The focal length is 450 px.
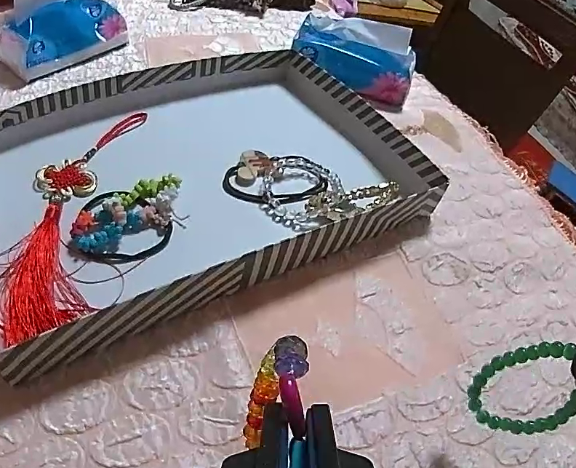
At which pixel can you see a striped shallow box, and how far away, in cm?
(153, 303), 22.3 cm

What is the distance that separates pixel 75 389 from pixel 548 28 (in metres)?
0.978

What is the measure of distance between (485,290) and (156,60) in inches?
15.98

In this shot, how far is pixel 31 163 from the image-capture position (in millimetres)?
316

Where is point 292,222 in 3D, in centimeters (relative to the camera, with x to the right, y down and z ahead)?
(0.3, -0.8, 31.8)

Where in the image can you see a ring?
[523, 390]

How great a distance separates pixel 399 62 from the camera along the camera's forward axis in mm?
449

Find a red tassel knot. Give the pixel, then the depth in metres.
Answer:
(44, 257), 0.253 metres

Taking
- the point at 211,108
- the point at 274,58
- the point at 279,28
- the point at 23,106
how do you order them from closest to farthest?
the point at 23,106 < the point at 211,108 < the point at 274,58 < the point at 279,28

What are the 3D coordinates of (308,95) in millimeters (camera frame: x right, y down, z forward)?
(20, -140, 438)

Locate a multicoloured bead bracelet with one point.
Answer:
(263, 396)

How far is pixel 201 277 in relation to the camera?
0.232 m

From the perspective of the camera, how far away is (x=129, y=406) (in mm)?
209

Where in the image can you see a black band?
(298, 185)

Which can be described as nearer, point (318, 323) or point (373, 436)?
point (373, 436)

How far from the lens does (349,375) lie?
0.803 ft

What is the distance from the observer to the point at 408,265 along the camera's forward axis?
314mm

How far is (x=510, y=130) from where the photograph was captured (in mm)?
835

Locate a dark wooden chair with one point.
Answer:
(517, 40)

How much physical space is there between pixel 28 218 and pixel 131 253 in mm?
86

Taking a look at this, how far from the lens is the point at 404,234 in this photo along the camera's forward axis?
0.336 meters

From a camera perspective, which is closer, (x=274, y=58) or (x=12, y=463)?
(x=12, y=463)

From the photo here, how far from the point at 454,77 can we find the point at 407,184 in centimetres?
73.8
